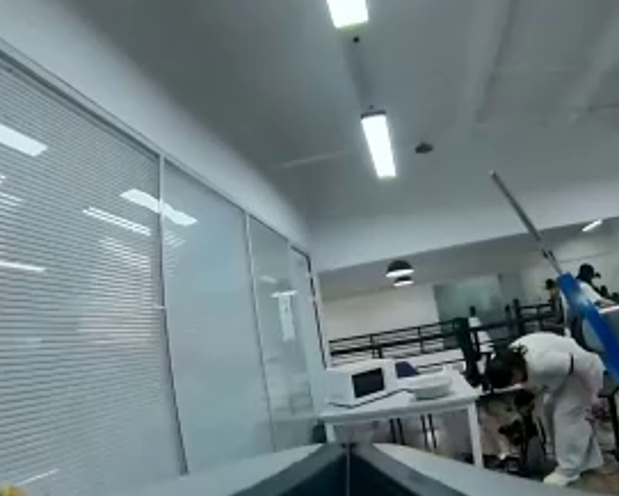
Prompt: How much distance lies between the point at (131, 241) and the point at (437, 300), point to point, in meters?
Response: ~4.778 meters.

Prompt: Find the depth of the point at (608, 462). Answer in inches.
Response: ~62.1 inches.

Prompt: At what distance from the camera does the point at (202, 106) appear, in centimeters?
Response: ~249.8 centimeters.

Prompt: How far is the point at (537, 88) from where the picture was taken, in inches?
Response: ~137.5 inches.

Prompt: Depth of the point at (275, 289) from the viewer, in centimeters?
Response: ~328.1 centimeters.

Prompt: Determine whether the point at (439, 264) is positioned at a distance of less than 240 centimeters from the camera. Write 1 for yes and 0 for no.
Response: 0

